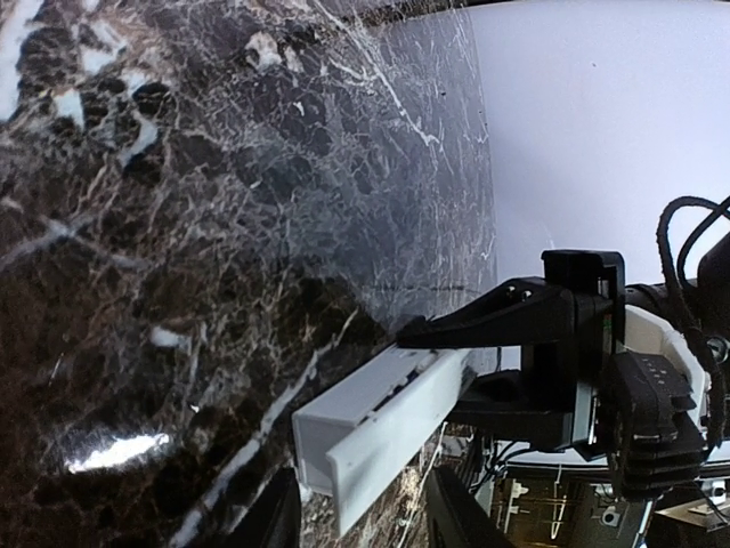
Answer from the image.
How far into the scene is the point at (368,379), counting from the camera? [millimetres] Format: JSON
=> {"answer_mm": 137}
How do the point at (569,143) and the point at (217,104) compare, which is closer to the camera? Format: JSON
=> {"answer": "point at (217,104)"}
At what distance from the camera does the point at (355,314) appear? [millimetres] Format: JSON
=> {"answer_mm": 151}
